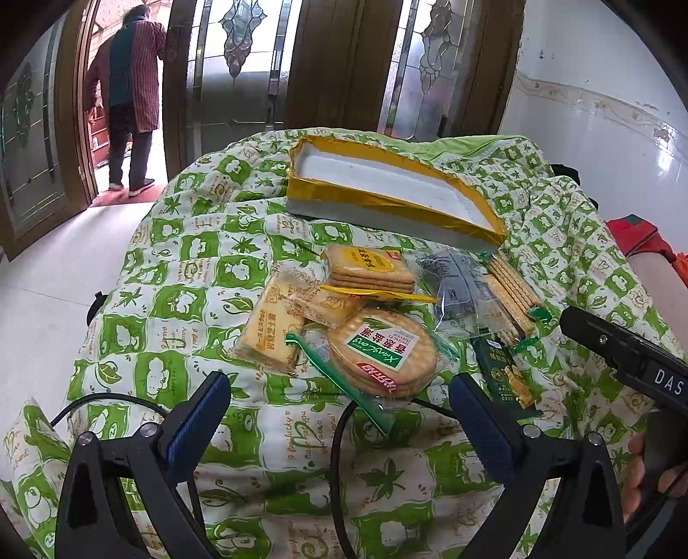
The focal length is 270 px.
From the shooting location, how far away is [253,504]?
0.10 m

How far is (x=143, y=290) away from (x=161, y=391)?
0.309ft

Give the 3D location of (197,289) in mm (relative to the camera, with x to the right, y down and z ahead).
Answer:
(-115, -6, 191)

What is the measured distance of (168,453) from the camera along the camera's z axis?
54mm

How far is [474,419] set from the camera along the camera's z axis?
8.0cm

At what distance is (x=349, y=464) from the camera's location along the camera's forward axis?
0.13 meters

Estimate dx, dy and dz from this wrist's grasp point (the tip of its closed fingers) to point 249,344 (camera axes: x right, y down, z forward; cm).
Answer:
(-5.5, -0.6, 2.2)

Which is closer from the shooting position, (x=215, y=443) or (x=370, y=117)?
(x=215, y=443)

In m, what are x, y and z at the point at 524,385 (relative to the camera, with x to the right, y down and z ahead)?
(0.155, 0.075, 0.173)

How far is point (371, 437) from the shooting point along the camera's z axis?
134 millimetres

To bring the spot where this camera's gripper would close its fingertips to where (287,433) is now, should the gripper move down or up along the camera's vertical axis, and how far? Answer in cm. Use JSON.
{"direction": "down", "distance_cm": 3.7}

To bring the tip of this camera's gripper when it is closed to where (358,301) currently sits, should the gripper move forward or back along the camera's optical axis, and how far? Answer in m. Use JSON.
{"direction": "forward", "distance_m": 0.054}

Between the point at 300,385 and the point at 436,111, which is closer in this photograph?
the point at 300,385

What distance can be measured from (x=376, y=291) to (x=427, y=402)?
81 millimetres

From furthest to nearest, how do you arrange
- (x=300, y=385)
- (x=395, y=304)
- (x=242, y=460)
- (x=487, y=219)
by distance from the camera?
(x=487, y=219)
(x=395, y=304)
(x=300, y=385)
(x=242, y=460)

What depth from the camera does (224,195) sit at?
0.29m

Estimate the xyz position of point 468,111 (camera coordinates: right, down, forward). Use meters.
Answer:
(0.598, -0.870, 0.903)

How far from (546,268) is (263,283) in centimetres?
40.6

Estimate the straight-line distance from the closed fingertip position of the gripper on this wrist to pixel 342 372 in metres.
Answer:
0.02

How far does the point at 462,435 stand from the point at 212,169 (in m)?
0.37

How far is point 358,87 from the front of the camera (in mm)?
859

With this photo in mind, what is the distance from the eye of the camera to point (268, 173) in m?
0.31

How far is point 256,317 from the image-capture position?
0.550 ft

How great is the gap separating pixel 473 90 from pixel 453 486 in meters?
1.38

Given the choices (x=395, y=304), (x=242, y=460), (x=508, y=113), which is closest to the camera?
(x=242, y=460)

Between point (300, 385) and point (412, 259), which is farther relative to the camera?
point (412, 259)

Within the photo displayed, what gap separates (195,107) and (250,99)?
284 mm
